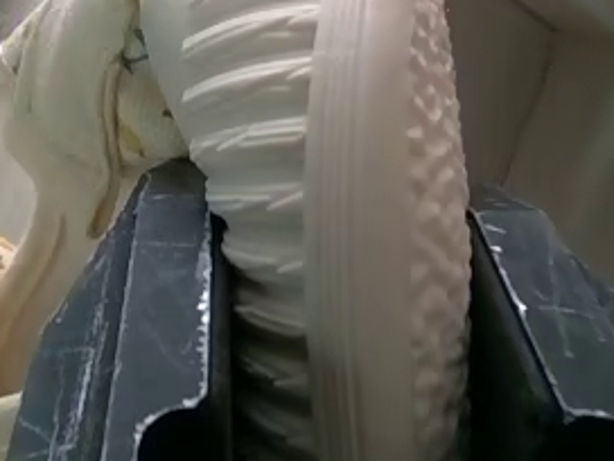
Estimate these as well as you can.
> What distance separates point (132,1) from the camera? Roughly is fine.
9 cm, roughly.
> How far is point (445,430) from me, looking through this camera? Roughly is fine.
That's 7 cm.
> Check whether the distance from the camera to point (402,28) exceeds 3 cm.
yes
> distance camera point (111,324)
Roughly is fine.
Depth: 6 cm.
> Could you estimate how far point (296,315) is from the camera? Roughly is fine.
7 cm from the camera.
